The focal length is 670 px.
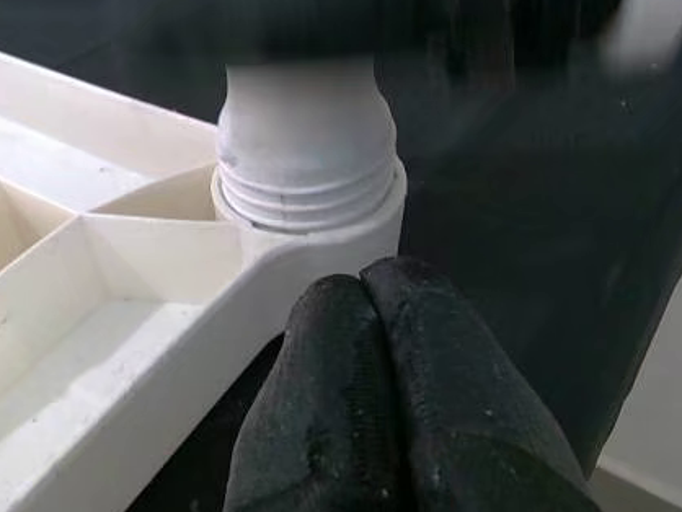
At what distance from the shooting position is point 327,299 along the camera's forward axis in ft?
0.273

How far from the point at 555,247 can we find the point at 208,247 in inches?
5.12

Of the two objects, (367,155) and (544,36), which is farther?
(367,155)

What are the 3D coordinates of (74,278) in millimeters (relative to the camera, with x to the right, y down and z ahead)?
(-79, 6, 196)

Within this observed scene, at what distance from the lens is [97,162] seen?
247mm

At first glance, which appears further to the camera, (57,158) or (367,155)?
(57,158)

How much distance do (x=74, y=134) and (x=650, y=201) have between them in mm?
226

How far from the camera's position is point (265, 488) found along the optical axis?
0.061 m

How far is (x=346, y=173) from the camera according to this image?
0.570 feet

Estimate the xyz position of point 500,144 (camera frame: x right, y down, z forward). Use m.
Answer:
(0.068, -0.048, 0.285)

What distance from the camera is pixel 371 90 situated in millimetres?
166

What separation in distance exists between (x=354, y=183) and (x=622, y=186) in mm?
143

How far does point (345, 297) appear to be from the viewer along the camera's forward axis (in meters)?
0.083

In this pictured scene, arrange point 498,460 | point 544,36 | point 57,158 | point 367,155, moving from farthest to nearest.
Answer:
point 57,158
point 367,155
point 544,36
point 498,460

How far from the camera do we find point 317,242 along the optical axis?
18.2 cm

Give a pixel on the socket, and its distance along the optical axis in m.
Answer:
[369,233], 0.187 m

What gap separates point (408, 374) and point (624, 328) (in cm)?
17.8

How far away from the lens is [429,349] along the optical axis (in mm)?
70
